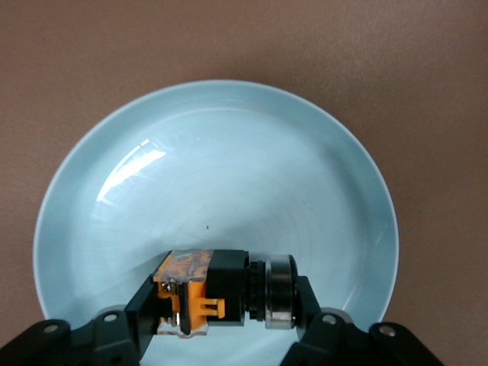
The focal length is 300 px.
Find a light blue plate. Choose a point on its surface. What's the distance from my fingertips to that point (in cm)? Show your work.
Where the fingertips would meet: at (227, 298), depth ≈ 16.4 cm
Light blue plate: at (203, 164), depth ≈ 15.5 cm
Forward = object depth - fingertip depth = 15.5 - 16.4 = -0.9 cm
Right of the fingertips ≈ -1.2 cm
Down from the fingertips ≈ -7.4 cm
Total distance = √(forward² + right² + down²) = √((-0.9)² + (-1.2)² + (-7.4)²) = 7.6 cm
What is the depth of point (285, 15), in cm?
15.4
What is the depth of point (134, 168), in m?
0.151
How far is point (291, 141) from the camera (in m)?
0.156
